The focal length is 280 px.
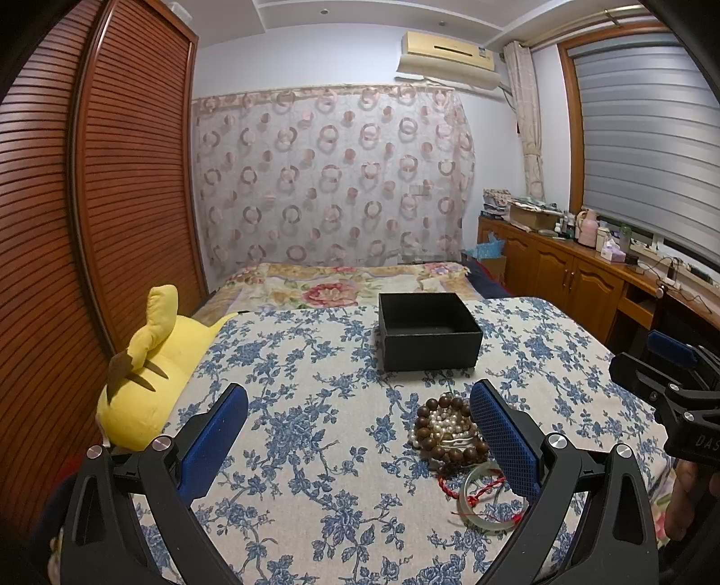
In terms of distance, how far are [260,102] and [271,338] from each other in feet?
7.028

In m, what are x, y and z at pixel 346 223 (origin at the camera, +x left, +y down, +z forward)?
(0.107, -0.667, 2.159)

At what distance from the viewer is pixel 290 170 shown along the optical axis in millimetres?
1925

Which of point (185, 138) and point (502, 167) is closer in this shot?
point (185, 138)

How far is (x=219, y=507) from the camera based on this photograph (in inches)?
6.79

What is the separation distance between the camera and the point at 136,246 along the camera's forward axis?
2.307ft

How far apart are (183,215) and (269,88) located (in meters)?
1.413

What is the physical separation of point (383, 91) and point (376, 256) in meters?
1.429

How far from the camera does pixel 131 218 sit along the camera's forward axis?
659mm

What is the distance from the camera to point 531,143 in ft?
5.437

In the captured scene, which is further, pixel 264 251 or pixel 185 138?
pixel 264 251

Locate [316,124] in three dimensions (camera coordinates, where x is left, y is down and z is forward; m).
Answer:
(0.336, -1.407, 1.797)

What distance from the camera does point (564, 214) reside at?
155.0 centimetres

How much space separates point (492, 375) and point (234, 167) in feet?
7.367

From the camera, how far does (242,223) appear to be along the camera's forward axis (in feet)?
6.686

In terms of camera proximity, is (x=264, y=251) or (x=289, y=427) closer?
(x=289, y=427)

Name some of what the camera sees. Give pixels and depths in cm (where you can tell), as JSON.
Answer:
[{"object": "flowered bedspread", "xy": [342, 284], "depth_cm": 138.5}, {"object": "wooden wardrobe", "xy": [68, 225]}, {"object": "yellow plush toy", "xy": [153, 374], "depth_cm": 45.4}]

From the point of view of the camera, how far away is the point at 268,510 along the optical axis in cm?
17.9
